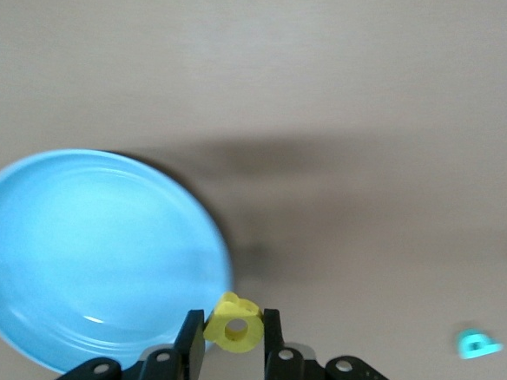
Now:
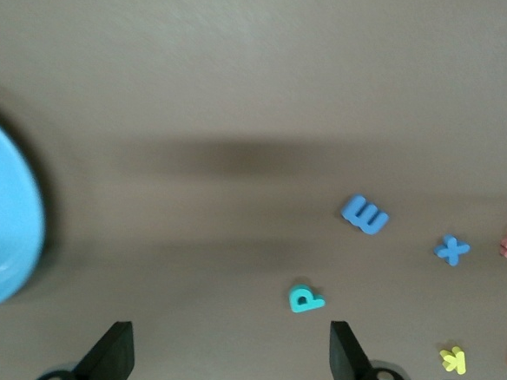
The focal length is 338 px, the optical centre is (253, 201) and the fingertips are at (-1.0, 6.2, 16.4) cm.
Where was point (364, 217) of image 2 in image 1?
out of view
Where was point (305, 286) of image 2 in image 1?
[476, 331]
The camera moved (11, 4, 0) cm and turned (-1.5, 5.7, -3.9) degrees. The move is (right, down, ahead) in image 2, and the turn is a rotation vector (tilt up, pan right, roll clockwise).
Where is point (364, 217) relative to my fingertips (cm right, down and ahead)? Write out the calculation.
In image 1: out of view, so can't triangulate
Depth ≈ 29.1 cm
Right of the camera = (x − centre x) × depth ÷ focal length = (364 − 253) × 29.1 ÷ 338 = 9.6 cm
Down from the camera = (y − centre y) × depth ÷ focal length = (217 − 201) × 29.1 ÷ 338 = 1.4 cm
Offset = (right, down, depth) − fingertips = (9.6, 1.4, 29.1) − (-1.0, 6.2, 16.4) = (10.6, -4.8, 12.7) cm
Between the fingers? no
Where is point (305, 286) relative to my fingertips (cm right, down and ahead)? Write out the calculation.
In image 1: (476, 331)
Lens distortion: small
Corrected for the turn = (476, 331) rotated by (1.5, -5.7, 3.9) degrees = (421, 327)
Parallax in x = 421 − 305 = 116 px
Pixels from centre = 421 − 253 = 168 px
Depth = (focal length × move right − pixels from centre × move ahead) ÷ parallax = (338 × 11 − 168 × 0) ÷ 116 = (3718 − 0) ÷ 116 = 3718 ÷ 116 = 32.1 cm
Right of the camera = (x − centre x) × depth ÷ focal length = (305 − 253) × 32.1 ÷ 338 = 4.9 cm
Down from the camera = (y − centre y) × depth ÷ focal length = (286 − 201) × 32.1 ÷ 338 = 8.1 cm
Offset = (right, down, depth) − fingertips = (4.9, 8.1, 32.1) − (-1.0, 6.2, 16.4) = (5.9, 1.9, 15.7) cm
Between the fingers? no
